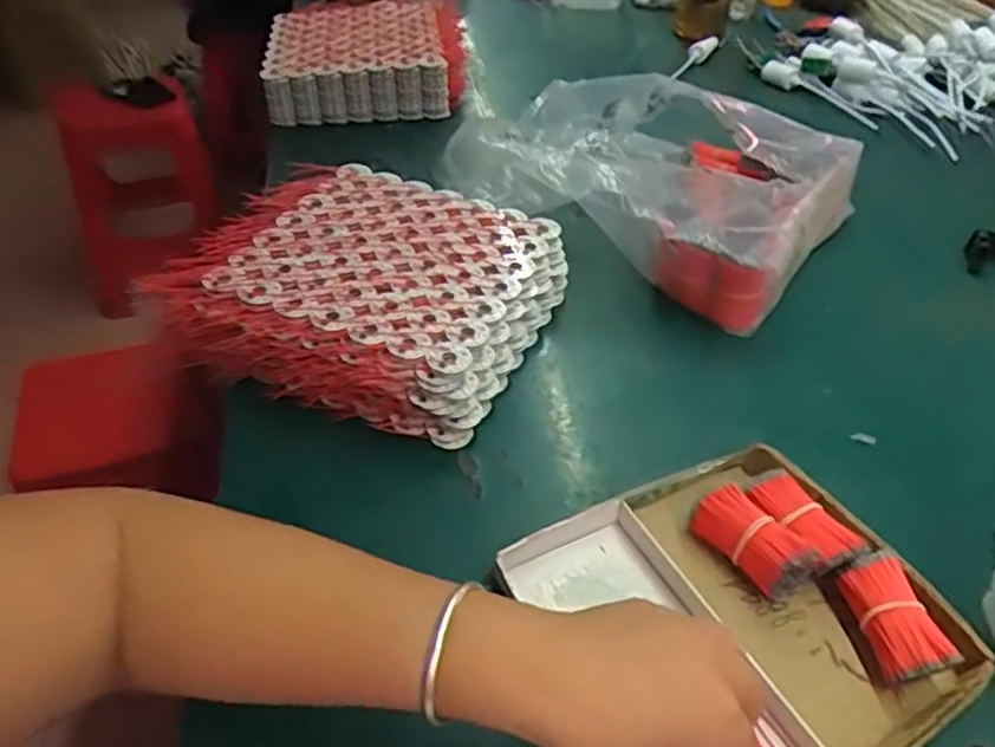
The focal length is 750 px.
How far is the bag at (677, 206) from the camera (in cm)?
80.1
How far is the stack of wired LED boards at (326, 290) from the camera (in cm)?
63.7
